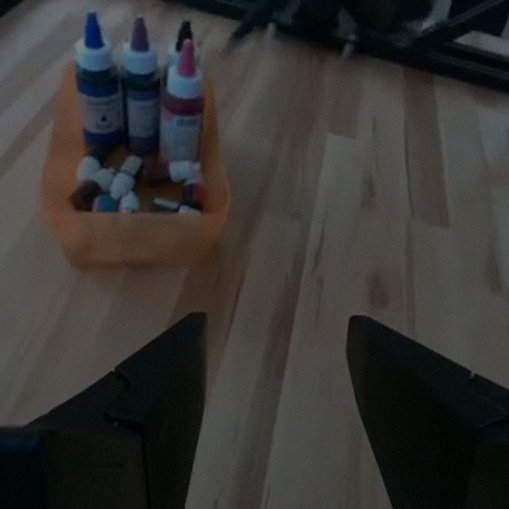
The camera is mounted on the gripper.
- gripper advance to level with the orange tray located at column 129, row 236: 20.4 cm
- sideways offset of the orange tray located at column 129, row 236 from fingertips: 9.0 cm to the left
